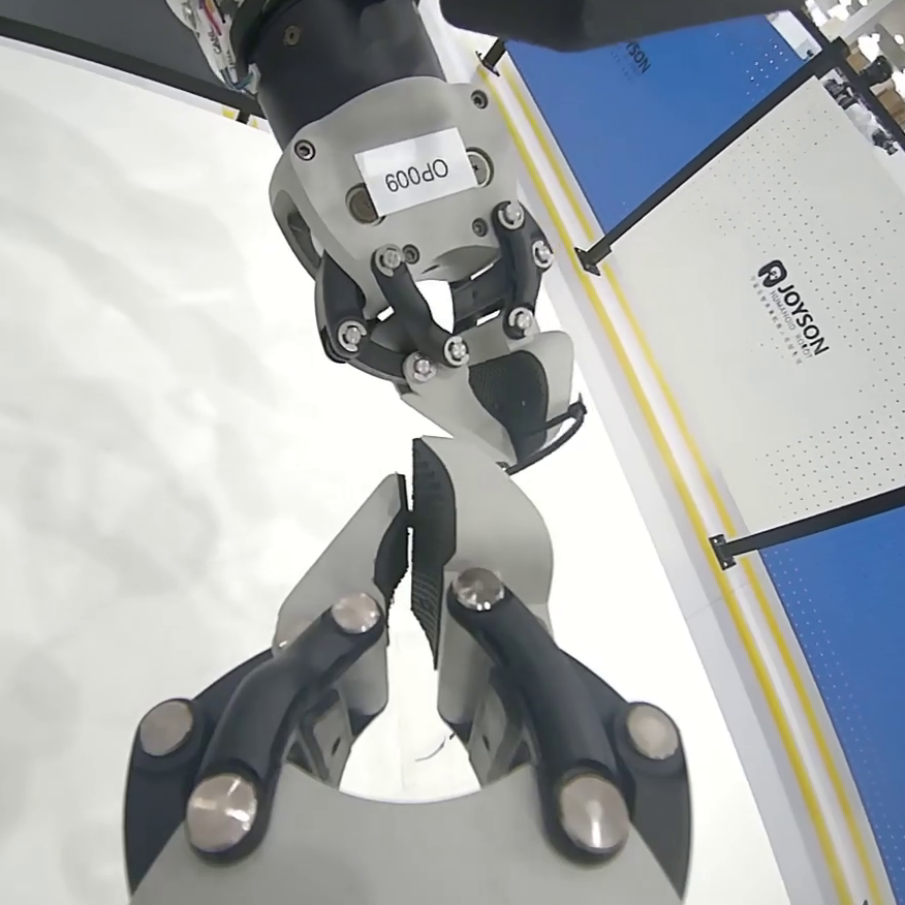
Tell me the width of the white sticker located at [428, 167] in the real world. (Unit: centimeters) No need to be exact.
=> 2 centimetres
